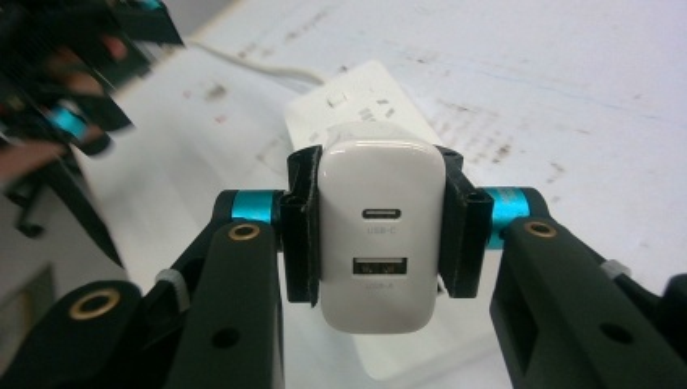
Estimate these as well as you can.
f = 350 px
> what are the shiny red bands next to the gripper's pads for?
the shiny bands next to the pads are actually blue, not red, and the photo doesn't show what they're for.
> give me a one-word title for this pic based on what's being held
charger
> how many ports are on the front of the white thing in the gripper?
two ports
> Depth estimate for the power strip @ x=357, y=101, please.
10 in
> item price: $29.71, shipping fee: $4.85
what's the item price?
the item price is $29.71.
